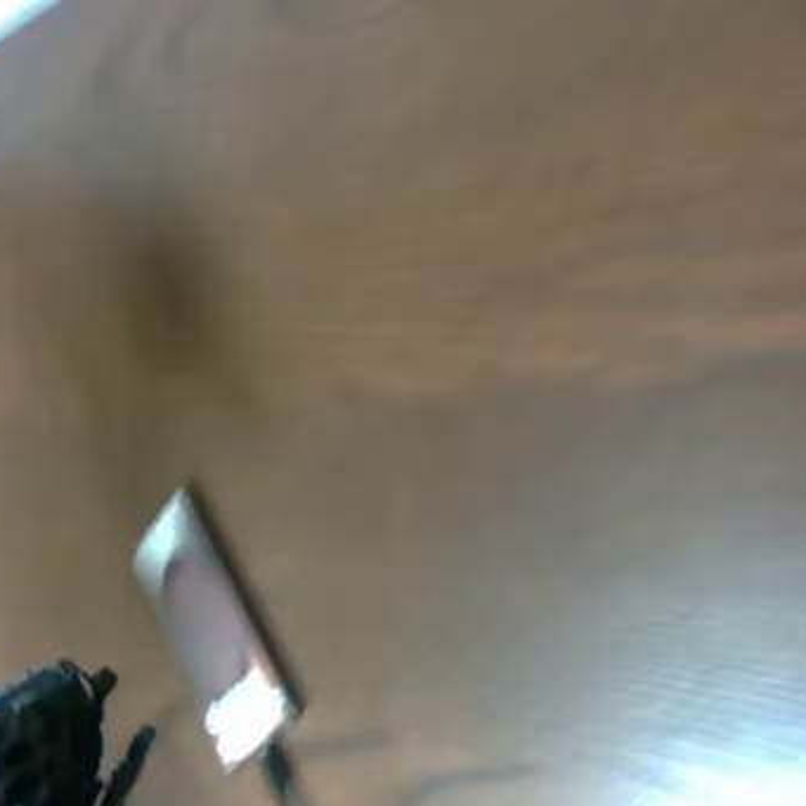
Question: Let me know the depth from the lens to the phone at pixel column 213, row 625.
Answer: Maybe 0.475 metres.

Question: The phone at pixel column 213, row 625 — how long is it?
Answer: That's around 0.162 metres.

